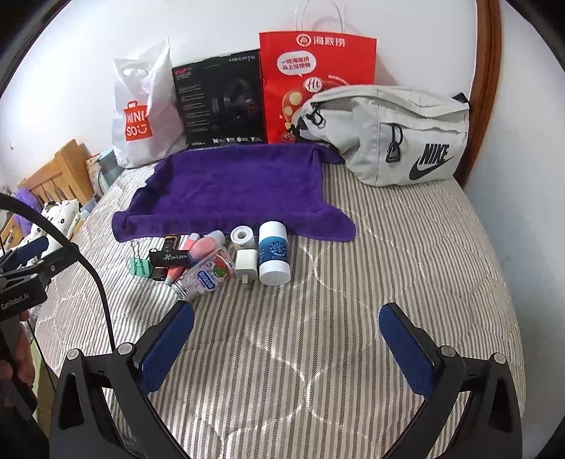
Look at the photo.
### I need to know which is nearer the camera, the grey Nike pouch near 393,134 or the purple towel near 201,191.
The grey Nike pouch.

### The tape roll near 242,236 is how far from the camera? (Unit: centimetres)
Roughly 27.9 cm.

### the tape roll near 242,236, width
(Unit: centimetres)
Roughly 2.9 cm.

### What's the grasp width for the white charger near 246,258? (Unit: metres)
Roughly 0.026 m.

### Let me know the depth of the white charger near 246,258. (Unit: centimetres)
Roughly 25.3 cm.

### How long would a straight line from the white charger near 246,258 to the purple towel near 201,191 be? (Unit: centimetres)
Roughly 19.9 cm.

